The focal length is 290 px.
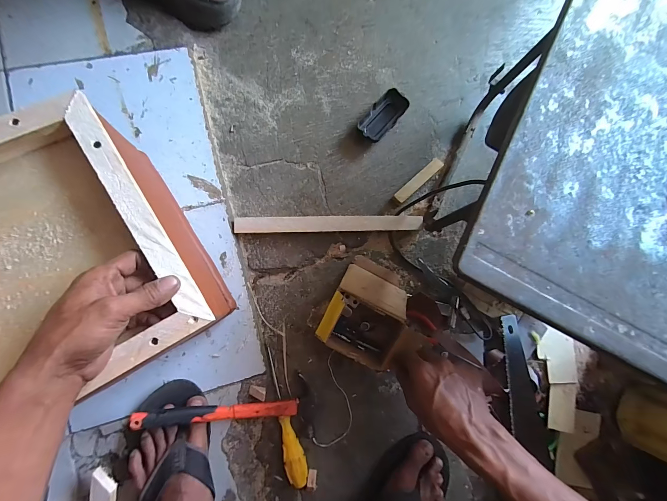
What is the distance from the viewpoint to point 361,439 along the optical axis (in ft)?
1.591

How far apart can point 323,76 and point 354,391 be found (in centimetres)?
58.3

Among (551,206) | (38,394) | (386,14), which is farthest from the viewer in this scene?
(386,14)

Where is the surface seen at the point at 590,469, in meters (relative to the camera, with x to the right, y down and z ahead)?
(0.456, 0.387, 0.515)

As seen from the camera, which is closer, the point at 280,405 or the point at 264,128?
the point at 280,405

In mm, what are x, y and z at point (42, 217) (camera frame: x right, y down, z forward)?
(-326, -37, 324)

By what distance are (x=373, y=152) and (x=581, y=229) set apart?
350 millimetres

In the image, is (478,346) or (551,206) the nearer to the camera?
(551,206)

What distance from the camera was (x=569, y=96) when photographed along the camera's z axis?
1.043 ft

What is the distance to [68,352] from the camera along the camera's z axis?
0.758 feet

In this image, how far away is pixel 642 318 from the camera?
29.7 centimetres

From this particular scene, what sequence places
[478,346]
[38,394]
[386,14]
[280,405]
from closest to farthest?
[38,394]
[280,405]
[478,346]
[386,14]

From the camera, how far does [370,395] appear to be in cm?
49.9

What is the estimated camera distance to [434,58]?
0.589 meters

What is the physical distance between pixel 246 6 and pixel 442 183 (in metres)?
0.511

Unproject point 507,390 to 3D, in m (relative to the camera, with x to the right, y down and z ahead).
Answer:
(0.293, 0.235, 0.488)

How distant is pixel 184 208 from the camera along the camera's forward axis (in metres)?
0.491

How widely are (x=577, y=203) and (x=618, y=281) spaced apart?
0.089 meters

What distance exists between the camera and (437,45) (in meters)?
0.595

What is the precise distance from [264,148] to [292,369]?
39.6 cm

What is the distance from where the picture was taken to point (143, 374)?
44.6 cm

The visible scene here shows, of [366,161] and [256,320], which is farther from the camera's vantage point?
[366,161]

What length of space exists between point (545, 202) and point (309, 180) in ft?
1.180
